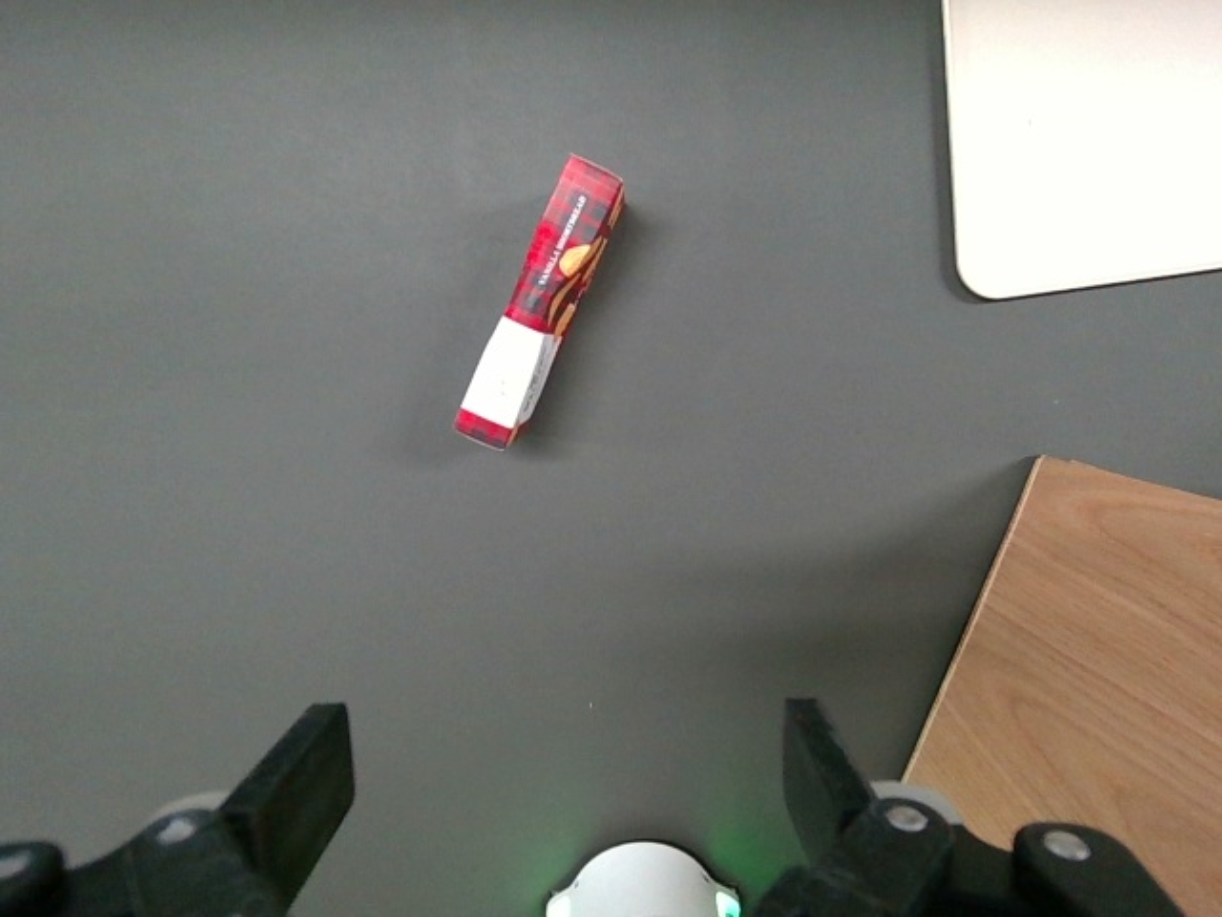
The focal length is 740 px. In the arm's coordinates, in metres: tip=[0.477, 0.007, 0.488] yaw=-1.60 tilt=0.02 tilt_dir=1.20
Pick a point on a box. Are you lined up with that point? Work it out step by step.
Box: pixel (587, 199)
Spot straight below the gripper: (609, 440)
Offset right in the picture ≈ -0.010 m
Offset up in the picture ≈ 0.180 m
Picture right, in the arm's axes = (cos(yaw), sin(yaw)) = (cos(-1.60), sin(-1.60)) = (-0.029, -1.000)
Picture up, in the arm's axes = (-sin(yaw), cos(yaw)) = (1.000, -0.029)
Move = offset right × picture right + offset up × picture up = -0.010 × (-0.029, -1.000) + 0.180 × (1.000, -0.029) = (0.180, 0.005) m
Goal = tip + move = (0.477, 0.007) + (0.180, 0.005) = (0.657, 0.012) m
Length of the move = √(0.180² + 0.005²) = 0.180 m
Lined up (within 0.02 m)? 0.180 ≥ 0.02, so no
